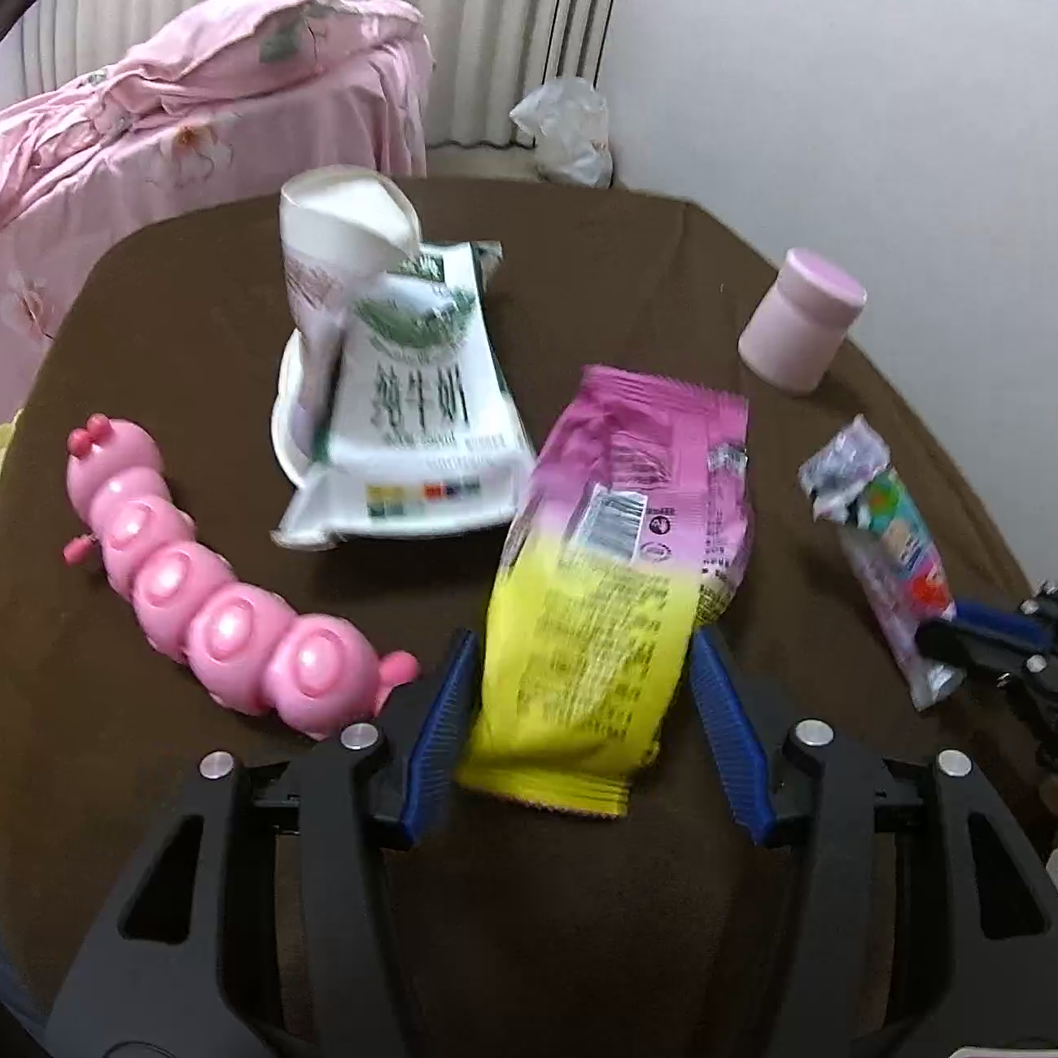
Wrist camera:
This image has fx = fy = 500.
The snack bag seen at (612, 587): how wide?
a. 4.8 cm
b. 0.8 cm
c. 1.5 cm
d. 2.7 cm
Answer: a
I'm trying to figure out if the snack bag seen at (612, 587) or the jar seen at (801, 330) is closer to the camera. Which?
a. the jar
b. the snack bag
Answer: b
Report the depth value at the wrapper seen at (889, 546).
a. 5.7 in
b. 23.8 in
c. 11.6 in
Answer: a
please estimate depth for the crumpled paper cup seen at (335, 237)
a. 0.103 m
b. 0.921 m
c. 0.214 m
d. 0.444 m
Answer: a
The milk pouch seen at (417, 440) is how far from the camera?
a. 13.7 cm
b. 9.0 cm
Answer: a
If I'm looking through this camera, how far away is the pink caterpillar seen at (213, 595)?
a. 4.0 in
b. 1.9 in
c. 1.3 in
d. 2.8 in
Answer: a
